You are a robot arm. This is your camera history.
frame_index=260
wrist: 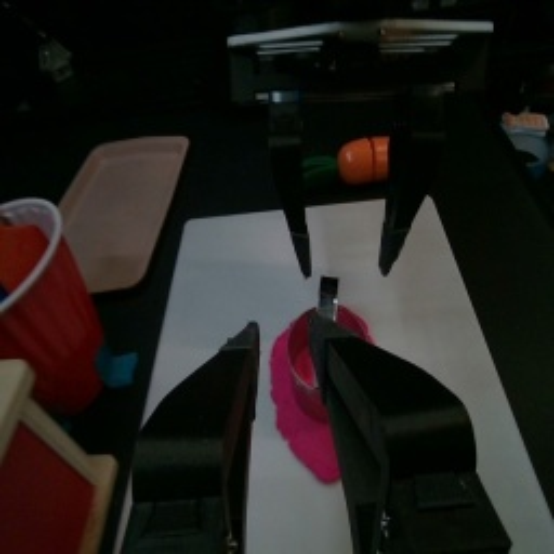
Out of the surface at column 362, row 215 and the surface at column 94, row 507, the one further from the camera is the surface at column 362, row 215.
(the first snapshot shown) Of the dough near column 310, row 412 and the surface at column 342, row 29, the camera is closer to the surface at column 342, row 29.
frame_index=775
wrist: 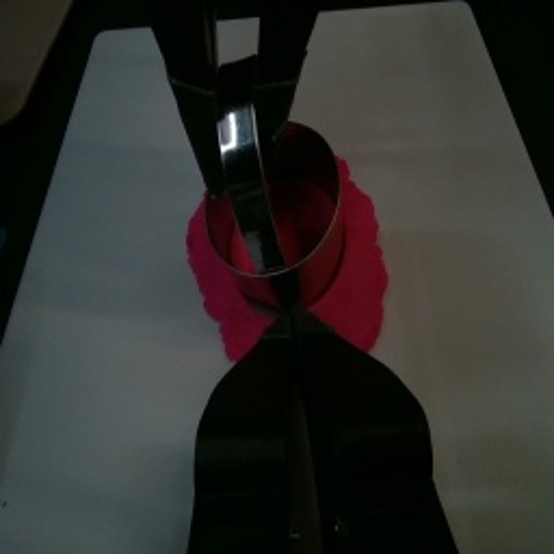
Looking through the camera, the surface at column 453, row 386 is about fifteen centimetres away.
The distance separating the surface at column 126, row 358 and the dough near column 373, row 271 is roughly eleven centimetres.
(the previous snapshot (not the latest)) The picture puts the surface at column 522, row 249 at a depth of thirty-two centimetres.
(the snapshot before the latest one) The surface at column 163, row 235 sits thirty-nine centimetres from the camera.
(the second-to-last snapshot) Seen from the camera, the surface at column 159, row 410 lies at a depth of eight centimetres.
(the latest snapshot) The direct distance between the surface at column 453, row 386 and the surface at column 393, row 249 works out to five centimetres.
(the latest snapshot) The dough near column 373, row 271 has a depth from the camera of fourteen centimetres.
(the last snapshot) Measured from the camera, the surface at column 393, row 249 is seventeen centimetres away.
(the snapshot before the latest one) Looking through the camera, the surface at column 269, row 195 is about forty centimetres away.
